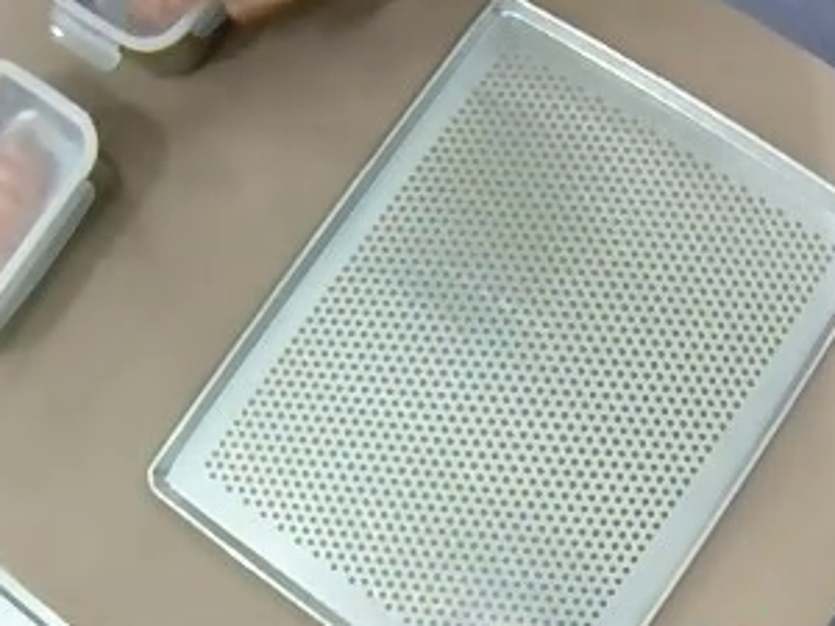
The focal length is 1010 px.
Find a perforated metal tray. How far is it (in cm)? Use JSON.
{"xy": [480, 429], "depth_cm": 61.7}
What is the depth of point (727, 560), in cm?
58.5
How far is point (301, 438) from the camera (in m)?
0.63
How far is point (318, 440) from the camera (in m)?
0.63
